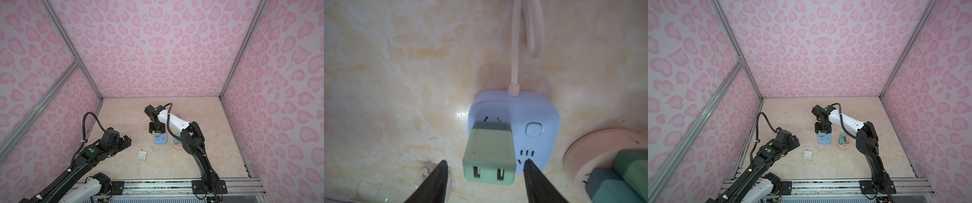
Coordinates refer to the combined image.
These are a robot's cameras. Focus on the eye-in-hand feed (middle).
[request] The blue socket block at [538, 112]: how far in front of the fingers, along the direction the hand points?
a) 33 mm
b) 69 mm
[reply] a
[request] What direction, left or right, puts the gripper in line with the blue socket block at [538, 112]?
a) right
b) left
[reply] a
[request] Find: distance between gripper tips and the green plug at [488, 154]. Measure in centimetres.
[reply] 1.6 cm
